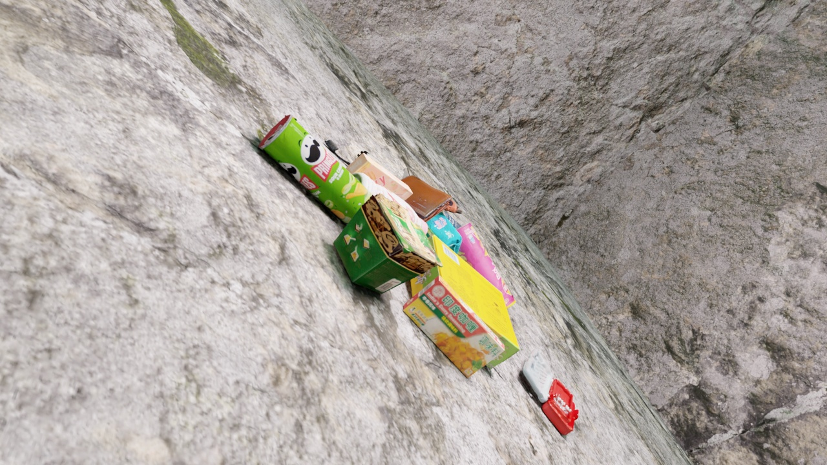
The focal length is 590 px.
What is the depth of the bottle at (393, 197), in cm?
110.1
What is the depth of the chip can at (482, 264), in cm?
134.8
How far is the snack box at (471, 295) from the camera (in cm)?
105.2
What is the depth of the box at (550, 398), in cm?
124.8
